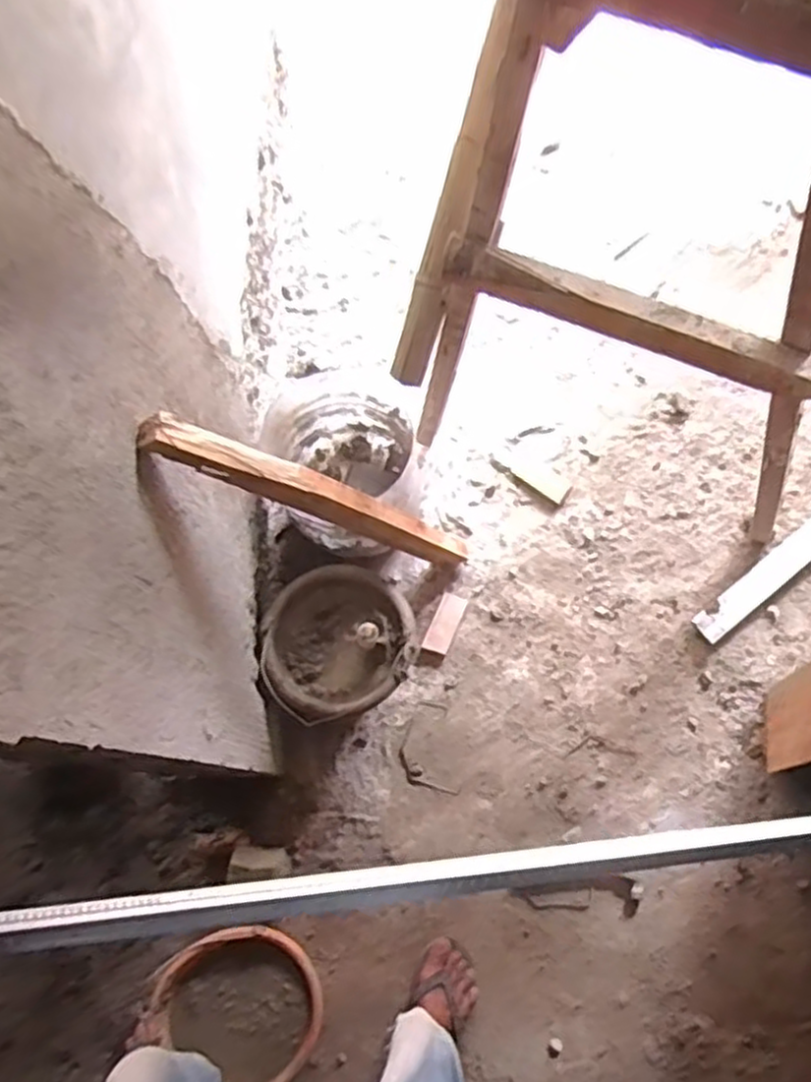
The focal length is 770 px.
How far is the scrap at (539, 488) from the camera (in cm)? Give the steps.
Endpoints: (509, 465), (567, 500)
Actual size ≈ 13.2 cm
Size in pixels = √((567 - 509)² + (500 - 465)²) = 68 px
Depth = focal length · actual size / size in pixels = 770 · 13.2 / 68 = 149.5 cm
